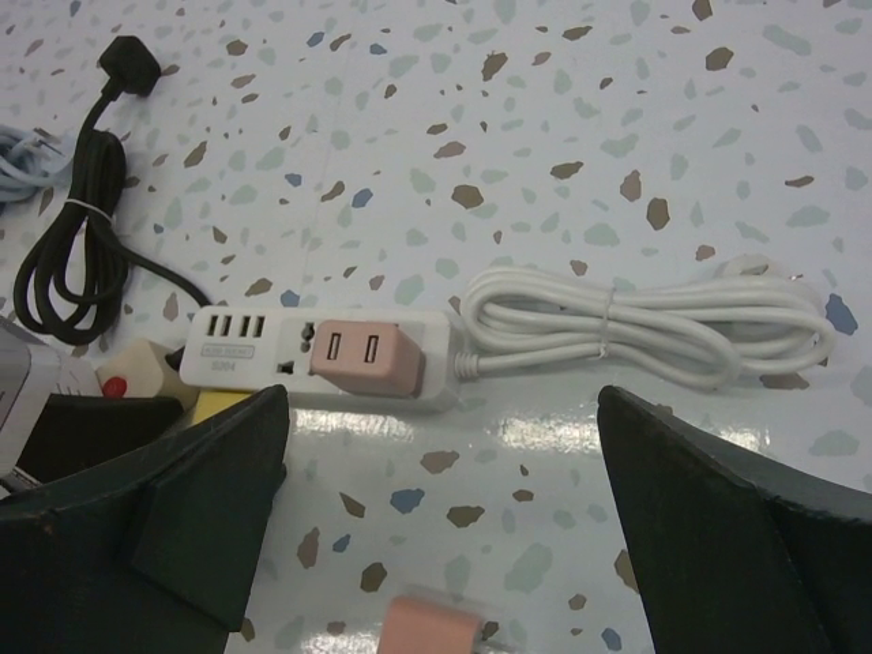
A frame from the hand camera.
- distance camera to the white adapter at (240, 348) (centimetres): 30
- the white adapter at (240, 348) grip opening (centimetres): 6
